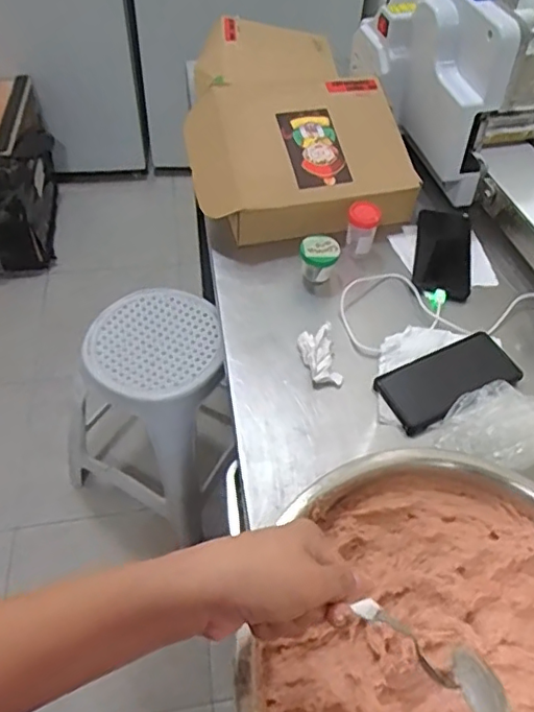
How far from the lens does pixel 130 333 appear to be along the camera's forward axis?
3.835 ft

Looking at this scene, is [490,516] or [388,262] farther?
[388,262]

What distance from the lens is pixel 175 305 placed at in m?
1.21

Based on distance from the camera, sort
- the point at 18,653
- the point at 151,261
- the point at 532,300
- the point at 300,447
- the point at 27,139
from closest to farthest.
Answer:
the point at 18,653 → the point at 300,447 → the point at 532,300 → the point at 27,139 → the point at 151,261

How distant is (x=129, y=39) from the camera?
1.49 m

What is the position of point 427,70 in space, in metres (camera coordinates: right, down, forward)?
(0.238, -0.424, 0.852)

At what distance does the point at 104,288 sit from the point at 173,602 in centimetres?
156.9

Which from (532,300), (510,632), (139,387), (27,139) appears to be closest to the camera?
(510,632)

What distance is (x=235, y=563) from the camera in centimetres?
34.1

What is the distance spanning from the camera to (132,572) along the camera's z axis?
1.109 feet

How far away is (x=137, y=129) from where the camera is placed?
184.1cm

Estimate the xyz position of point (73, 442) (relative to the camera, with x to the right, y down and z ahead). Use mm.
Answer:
(-419, 182, 1377)

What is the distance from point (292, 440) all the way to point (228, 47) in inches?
26.90

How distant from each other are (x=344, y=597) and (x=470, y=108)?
0.63 m

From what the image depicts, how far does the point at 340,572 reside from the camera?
0.37m

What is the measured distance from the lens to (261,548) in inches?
13.83

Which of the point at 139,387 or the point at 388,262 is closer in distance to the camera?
the point at 388,262

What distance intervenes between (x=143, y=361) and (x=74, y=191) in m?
1.10

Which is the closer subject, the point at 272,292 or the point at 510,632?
the point at 510,632

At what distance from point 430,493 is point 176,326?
0.76 m

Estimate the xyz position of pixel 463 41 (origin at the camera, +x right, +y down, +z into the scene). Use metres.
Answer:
(0.255, -0.409, 0.739)

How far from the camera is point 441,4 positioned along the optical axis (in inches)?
30.01

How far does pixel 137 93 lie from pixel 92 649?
5.259 ft
